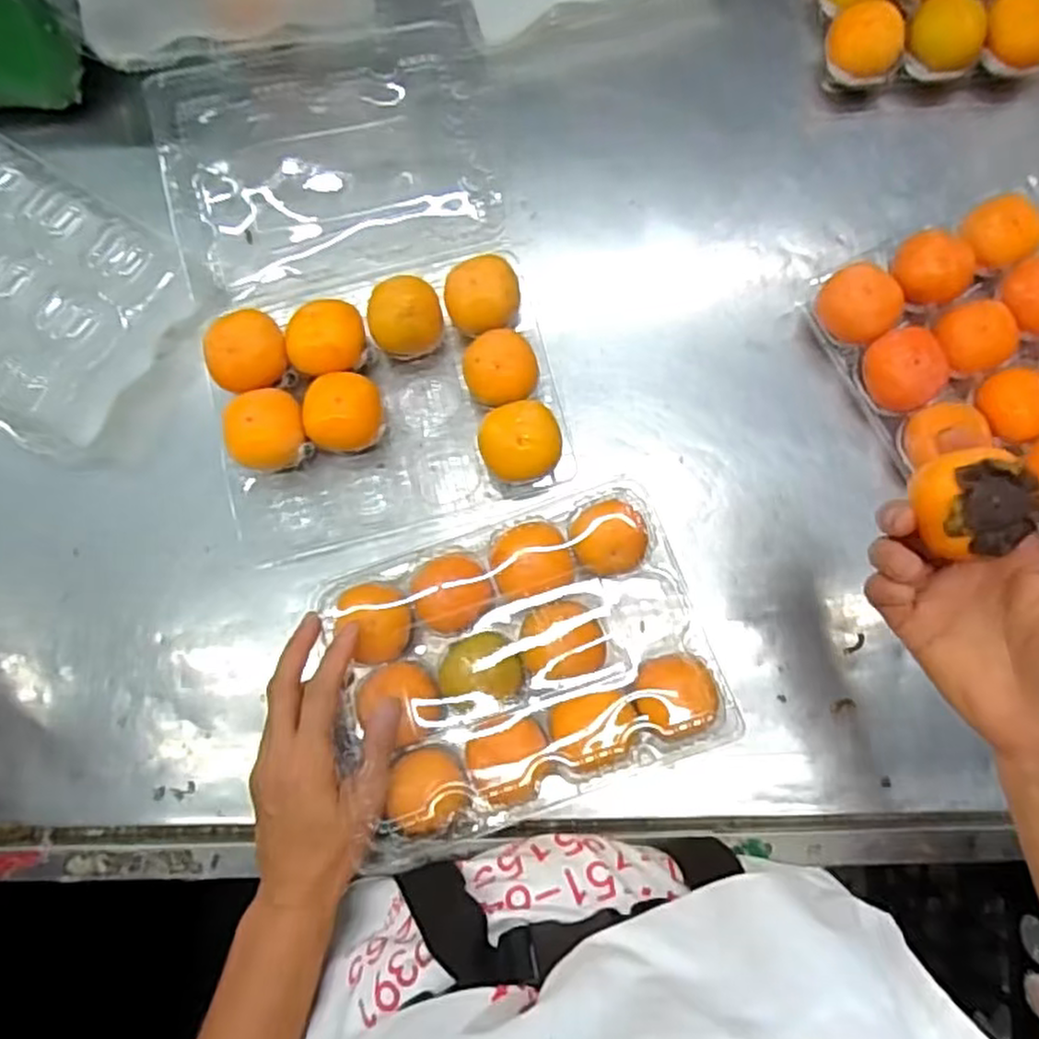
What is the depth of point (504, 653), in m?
0.40
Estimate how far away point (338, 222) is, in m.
0.49
